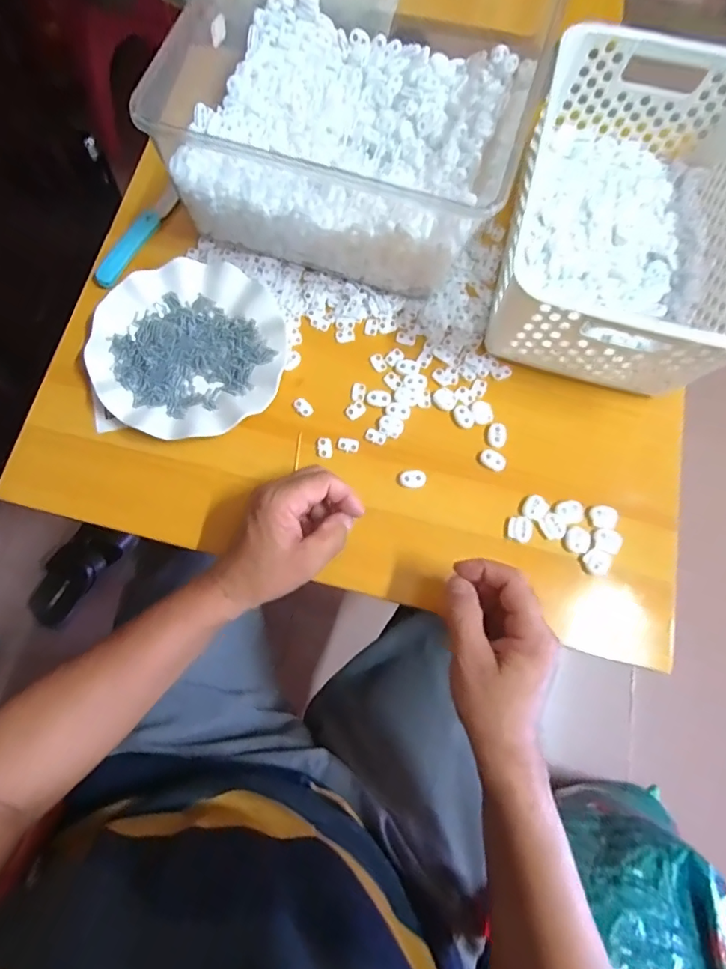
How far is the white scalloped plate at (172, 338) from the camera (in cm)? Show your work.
Endpoints: (82, 350), (287, 349)
Real size ≈ 19.7 cm
Apparent size = sqrt((287 - 82)^2 + (350 - 349)^2) = 205 px
Focal length ≈ 500 px
Distance from the camera = focal length * real size / apparent size = 500 * 19.7 / 205 = 48.0 cm
